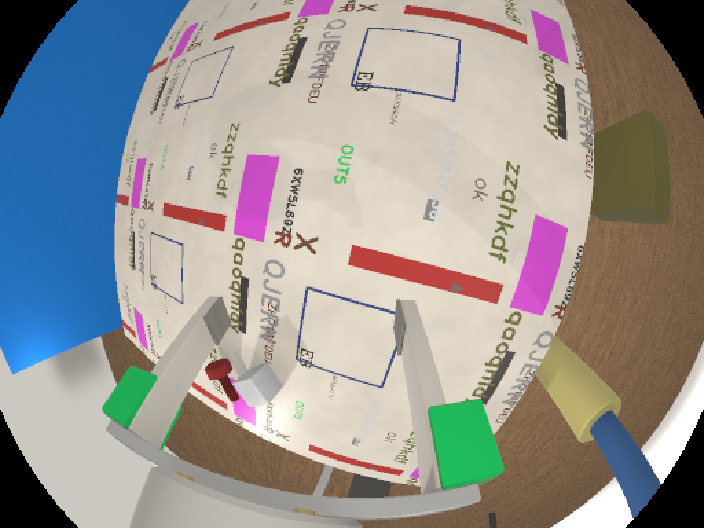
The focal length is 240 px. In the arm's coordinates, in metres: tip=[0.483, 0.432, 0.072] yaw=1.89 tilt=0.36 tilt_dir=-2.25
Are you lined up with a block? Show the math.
Block: at (259, 385)
Spot straight below the gripper: (349, 275)
Offset right in the picture ≈ -0.099 m
Offset up in the picture ≈ -0.127 m
Picture right, in the arm's axes = (cos(yaw), sin(yaw)) = (cos(1.89), sin(1.89)) = (-0.314, 0.949)
Picture up, in the arm's axes = (-sin(yaw), cos(yaw)) = (-0.949, -0.314)
Move = offset right * picture right + offset up * picture up = -0.099 * (-0.314, 0.949) + (-0.127) * (-0.949, -0.314) = (0.152, -0.054) m
Target = tip + move = (0.483, 0.432) + (0.152, -0.054) = (0.635, 0.378) m
Length of the move = sqrt(0.152^2 + (-0.054)^2) = 0.161 m
Lined up (within 0.02 m)? 0.161 >= 0.02, so no
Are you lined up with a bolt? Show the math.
Bolt: at (220, 371)
Spot straight below the gripper: (349, 275)
Offset right in the picture ≈ -0.164 m
Offset up in the picture ≈ -0.130 m
Picture right, in the arm's axes = (cos(yaw), sin(yaw)) = (cos(1.89), sin(1.89)) = (-0.314, 0.949)
Picture up, in the arm's axes = (-sin(yaw), cos(yaw)) = (-0.949, -0.314)
Move = offset right * picture right + offset up * picture up = -0.164 * (-0.314, 0.949) + (-0.130) * (-0.949, -0.314) = (0.175, -0.115) m
Target = tip + move = (0.483, 0.432) + (0.175, -0.115) = (0.658, 0.317) m
Length of the move = sqrt(0.175^2 + (-0.115)^2) = 0.209 m
Lined up (within 0.02 m)? 0.209 >= 0.02, so no
